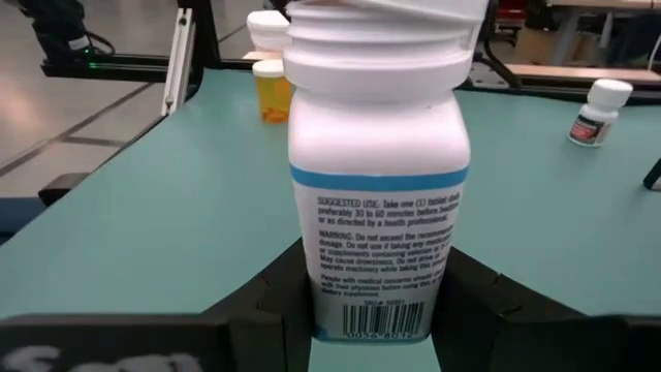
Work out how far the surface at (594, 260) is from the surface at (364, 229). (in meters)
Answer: 0.259 m.
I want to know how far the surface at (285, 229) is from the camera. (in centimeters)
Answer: 26.4 cm.
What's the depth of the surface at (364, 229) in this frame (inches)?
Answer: 2.7 in.
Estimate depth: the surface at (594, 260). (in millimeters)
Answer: 243 mm.
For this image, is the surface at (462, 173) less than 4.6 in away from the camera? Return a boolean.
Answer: True
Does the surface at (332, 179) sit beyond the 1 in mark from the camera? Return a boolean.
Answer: True
